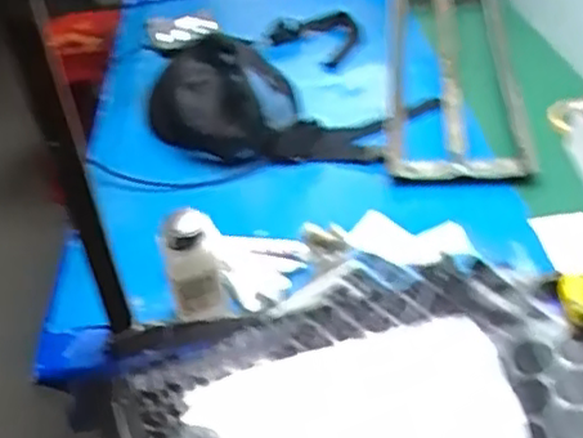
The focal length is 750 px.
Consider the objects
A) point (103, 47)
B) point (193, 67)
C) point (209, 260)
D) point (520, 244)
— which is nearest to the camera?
point (209, 260)

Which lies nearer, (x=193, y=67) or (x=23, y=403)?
(x=193, y=67)

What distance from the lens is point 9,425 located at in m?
1.799

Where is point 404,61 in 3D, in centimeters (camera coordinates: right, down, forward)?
(18.0, -25.0, 119.3)

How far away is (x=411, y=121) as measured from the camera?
1.048m

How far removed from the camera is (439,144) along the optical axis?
1.036 m

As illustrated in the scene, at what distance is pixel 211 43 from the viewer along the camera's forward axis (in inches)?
47.50

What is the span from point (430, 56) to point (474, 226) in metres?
0.322

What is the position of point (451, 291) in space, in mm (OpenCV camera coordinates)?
(162, 74, 767)

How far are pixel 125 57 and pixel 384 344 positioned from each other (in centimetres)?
81.7

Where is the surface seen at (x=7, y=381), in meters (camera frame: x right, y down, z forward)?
(-0.651, 0.373, 1.700)

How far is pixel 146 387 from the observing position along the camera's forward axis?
71.4cm

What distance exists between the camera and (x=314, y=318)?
2.449 feet

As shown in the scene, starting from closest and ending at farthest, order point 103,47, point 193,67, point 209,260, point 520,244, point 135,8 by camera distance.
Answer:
point 209,260 → point 520,244 → point 193,67 → point 135,8 → point 103,47

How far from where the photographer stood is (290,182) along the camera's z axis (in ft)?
3.315

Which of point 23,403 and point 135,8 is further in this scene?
point 23,403

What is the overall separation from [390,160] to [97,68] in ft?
4.424

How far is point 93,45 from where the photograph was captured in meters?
2.048

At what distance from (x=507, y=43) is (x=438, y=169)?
0.408 meters

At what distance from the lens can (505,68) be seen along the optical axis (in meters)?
1.239

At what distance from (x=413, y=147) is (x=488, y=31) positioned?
16.00 inches

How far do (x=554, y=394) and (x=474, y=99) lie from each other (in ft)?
2.095

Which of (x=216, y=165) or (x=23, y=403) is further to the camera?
(x=23, y=403)
